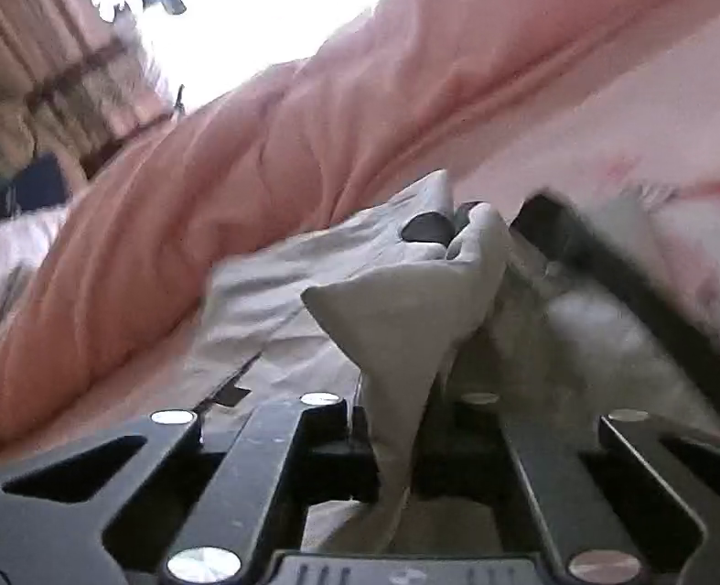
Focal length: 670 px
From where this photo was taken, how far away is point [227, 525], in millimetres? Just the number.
67
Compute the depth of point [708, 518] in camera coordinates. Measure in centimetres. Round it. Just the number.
6
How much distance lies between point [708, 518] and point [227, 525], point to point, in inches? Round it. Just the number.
2
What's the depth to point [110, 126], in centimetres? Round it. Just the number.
222
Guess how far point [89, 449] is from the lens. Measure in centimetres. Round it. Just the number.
8
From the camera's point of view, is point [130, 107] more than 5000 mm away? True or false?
False
